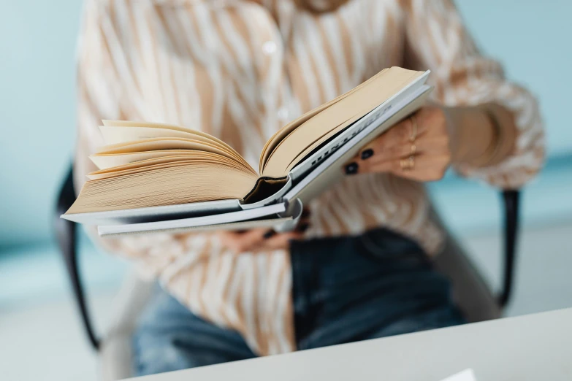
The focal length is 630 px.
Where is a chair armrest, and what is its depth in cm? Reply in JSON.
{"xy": [71, 252], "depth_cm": 72.9}
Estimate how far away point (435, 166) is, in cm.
61.0
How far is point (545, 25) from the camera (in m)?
0.985
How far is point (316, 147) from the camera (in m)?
0.474
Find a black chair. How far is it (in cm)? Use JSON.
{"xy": [79, 292], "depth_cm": 76.8}
